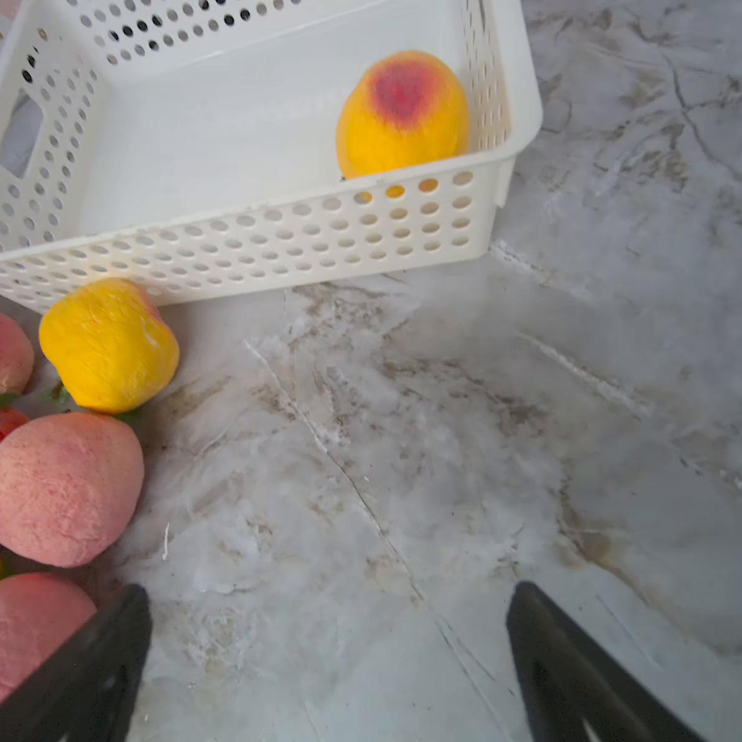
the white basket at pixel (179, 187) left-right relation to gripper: left
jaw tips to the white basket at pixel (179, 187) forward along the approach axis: 28.5 cm
